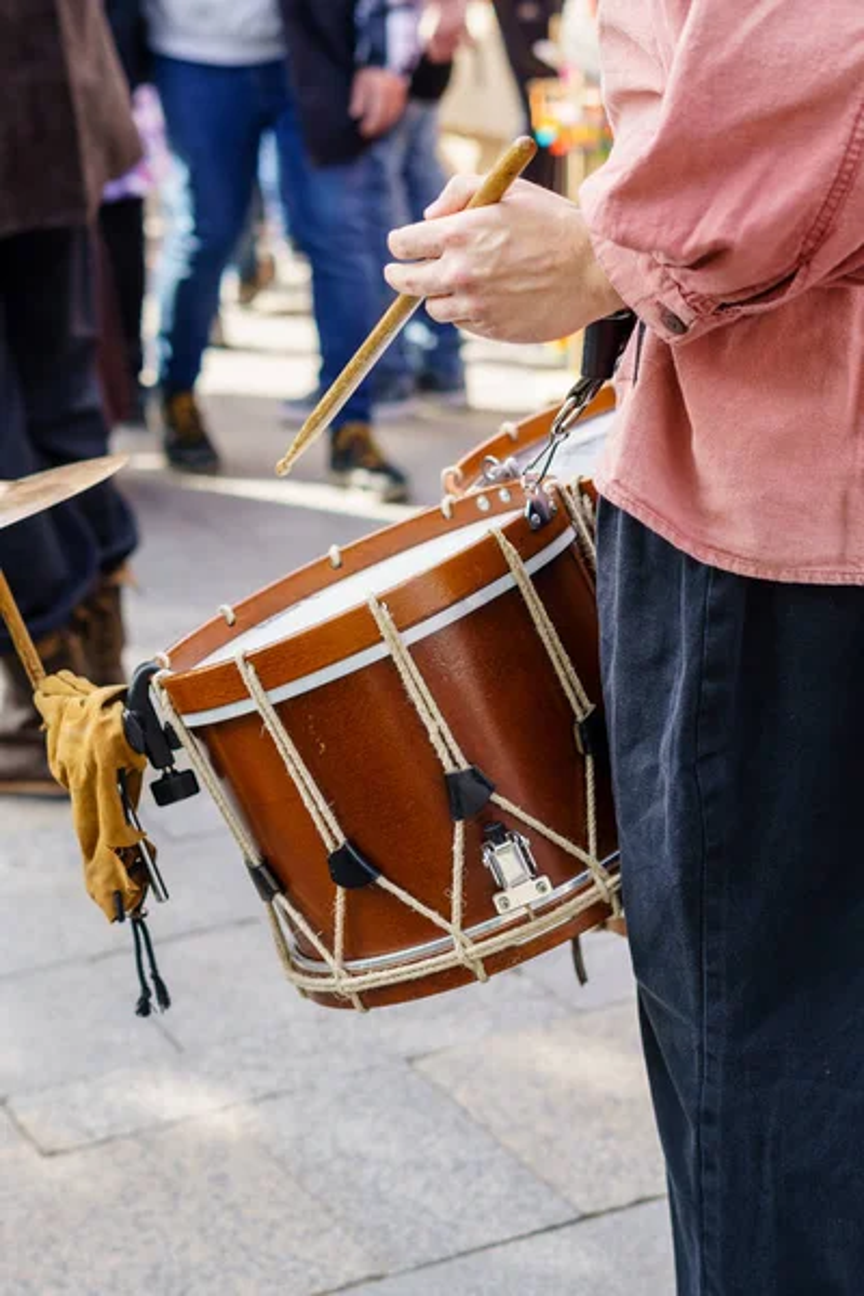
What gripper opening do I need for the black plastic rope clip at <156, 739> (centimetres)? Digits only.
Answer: 3.4
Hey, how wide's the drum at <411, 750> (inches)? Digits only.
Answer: 14.2
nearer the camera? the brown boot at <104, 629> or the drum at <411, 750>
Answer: drum
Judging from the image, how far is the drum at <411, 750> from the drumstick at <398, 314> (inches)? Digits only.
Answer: 12.7
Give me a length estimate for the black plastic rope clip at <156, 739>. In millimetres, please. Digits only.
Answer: 99
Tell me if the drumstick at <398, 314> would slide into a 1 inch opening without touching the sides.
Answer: Yep.
